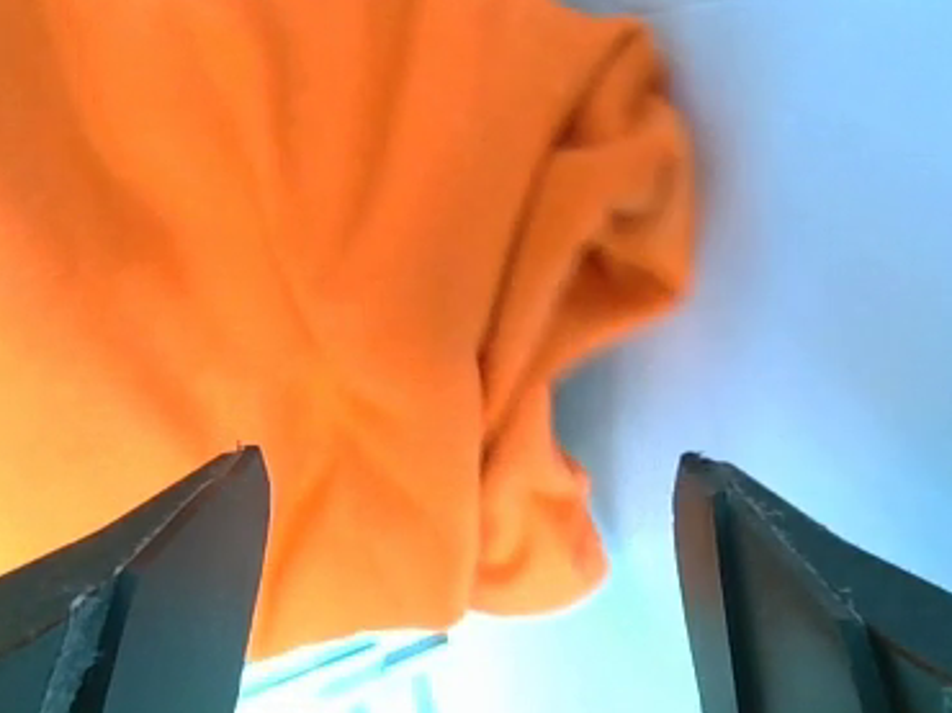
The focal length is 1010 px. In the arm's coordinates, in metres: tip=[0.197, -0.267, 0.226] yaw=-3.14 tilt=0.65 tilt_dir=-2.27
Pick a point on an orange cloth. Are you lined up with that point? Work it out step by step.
Orange cloth: pixel (96, 163)
Where the gripper would land, going straight down: (387, 388)
Gap right in the image ≈ -0.041 m
Gap up in the image ≈ 0.038 m
Image right, in the arm's axes = (cos(yaw), sin(yaw)) = (cos(-3.14), sin(-3.14)) = (-1.000, -0.002)
Image up, in the arm's axes = (-sin(yaw), cos(yaw)) = (0.002, -1.000)
Move = gap right × image right + gap up × image up = -0.041 × (-1.000, -0.002) + 0.038 × (0.002, -1.000) = (0.041, -0.038) m
New position = tip + move = (0.197, -0.267) + (0.041, -0.038) = (0.238, -0.305) m
Distance to move = √(0.041² + (-0.038)²) = 0.056 m
Lined up (within 0.02 m)? 0.056 ≥ 0.02, so no
